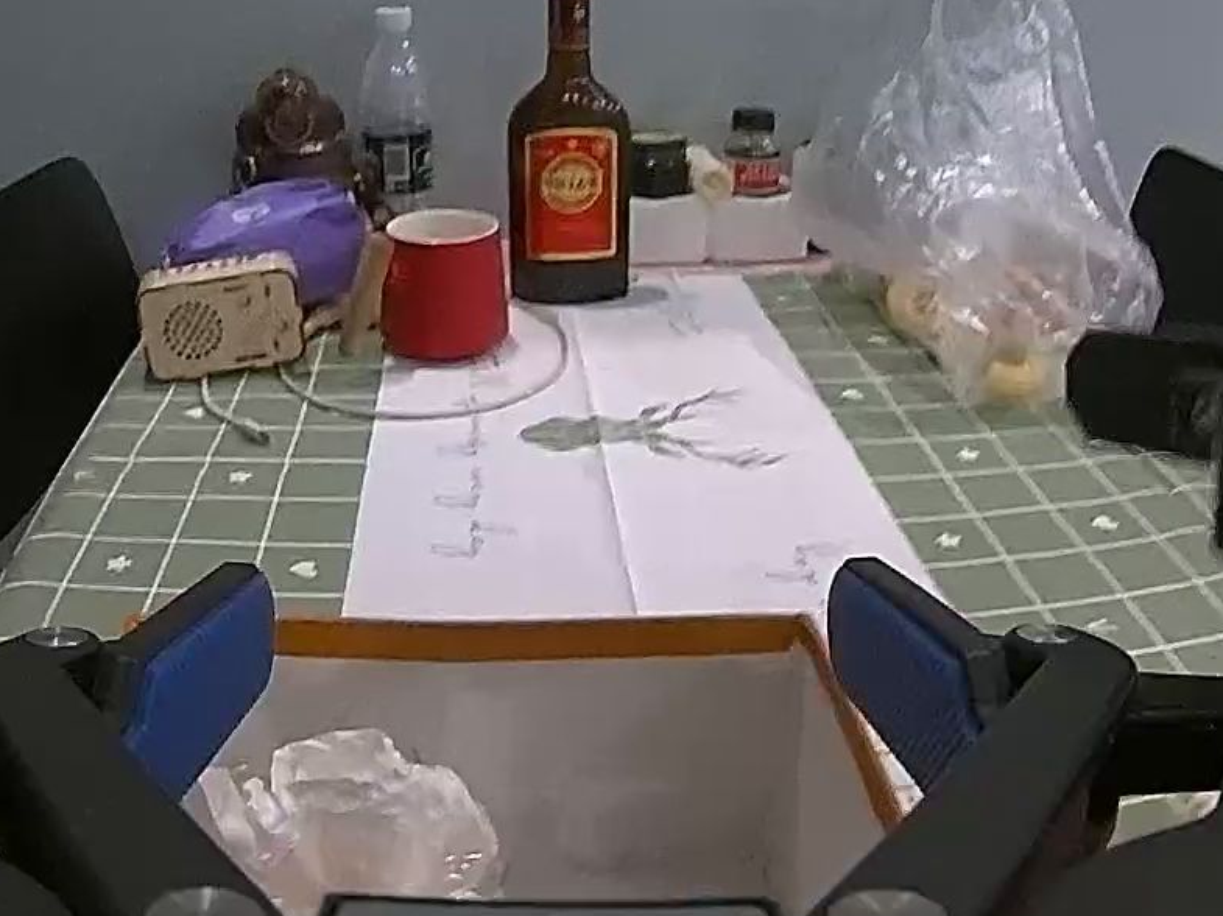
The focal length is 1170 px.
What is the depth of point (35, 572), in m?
0.558
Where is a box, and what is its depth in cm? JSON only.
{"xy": [686, 757], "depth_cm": 35.9}
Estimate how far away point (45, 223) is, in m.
0.826
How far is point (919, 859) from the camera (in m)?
0.066
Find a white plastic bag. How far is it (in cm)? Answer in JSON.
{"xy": [954, 173], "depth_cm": 77.3}
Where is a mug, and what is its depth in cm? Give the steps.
Position in the image: (444, 307)
Opposite edges: (444, 209), (444, 362)
Size in pixels = 362 - 209 = 153 px
Physical size: about 11.2 cm
Distance from the camera = focal length * physical size / size in pixels = 1170 * 11.2 / 153 = 85.6 cm
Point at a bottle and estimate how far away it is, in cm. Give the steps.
Position in the image: (564, 131)
Opposite edges: (508, 144), (630, 144)
Size in pixels = 630 - 508 = 122 px
Physical size: about 9.4 cm
Distance from the camera = focal length * physical size / size in pixels = 1170 * 9.4 / 122 = 90.1 cm
